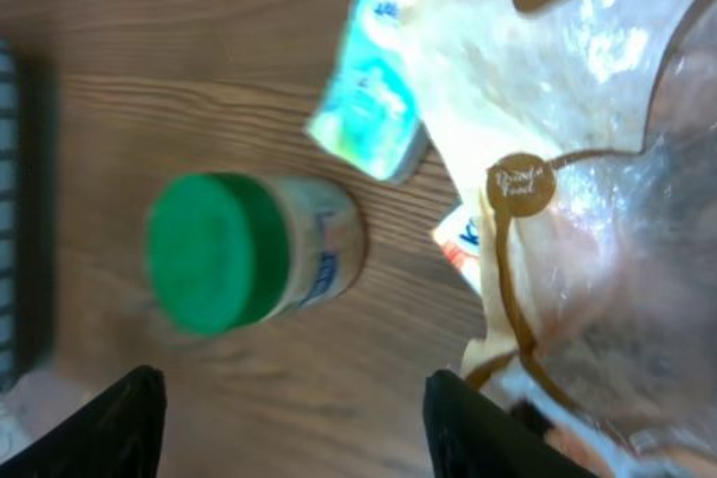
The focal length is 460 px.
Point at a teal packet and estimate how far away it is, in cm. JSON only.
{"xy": [362, 127], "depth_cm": 19.6}
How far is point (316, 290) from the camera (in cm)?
20.1
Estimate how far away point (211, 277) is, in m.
0.18
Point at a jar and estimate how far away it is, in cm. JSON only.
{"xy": [256, 238], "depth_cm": 16.7}
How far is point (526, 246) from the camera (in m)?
0.15
